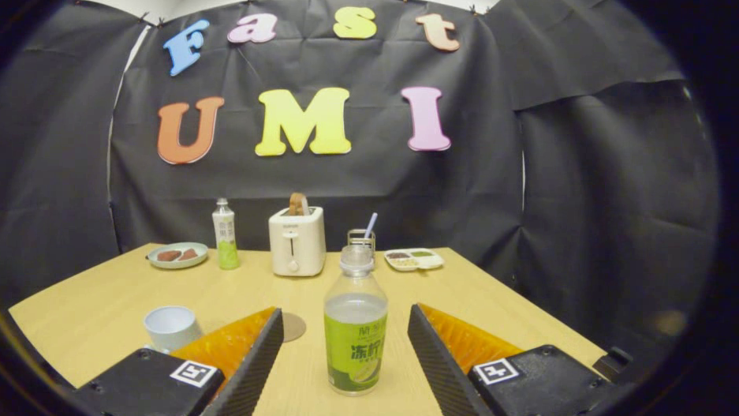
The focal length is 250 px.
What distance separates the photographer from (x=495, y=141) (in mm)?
923

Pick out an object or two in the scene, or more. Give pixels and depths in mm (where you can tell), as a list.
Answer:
- small divided tray (414,259): 686 mm
- straw (371,222): 704 mm
- round coaster (292,327): 375 mm
- wooden table (505,306): 412 mm
- white toaster (297,241): 581 mm
- white cup (172,327)

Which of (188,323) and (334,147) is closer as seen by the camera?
(188,323)

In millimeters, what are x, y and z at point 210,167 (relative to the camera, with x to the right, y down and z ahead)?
(-582, -174, 799)

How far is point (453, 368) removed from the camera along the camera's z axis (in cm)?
7.7

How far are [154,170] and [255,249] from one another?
58.7 cm

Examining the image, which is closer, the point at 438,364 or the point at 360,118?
the point at 438,364

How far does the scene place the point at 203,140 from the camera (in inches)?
30.97

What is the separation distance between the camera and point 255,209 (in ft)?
2.742

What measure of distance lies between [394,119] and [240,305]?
2.729ft

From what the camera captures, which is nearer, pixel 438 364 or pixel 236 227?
pixel 438 364

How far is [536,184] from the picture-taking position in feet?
2.857

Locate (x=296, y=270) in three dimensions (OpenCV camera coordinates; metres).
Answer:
(-0.176, 0.176, 0.589)

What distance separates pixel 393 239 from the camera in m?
0.915

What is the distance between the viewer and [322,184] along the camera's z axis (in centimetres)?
86.9

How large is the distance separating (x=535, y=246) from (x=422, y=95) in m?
0.831

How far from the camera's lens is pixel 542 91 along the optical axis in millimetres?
737

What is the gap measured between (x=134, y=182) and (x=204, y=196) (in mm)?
401
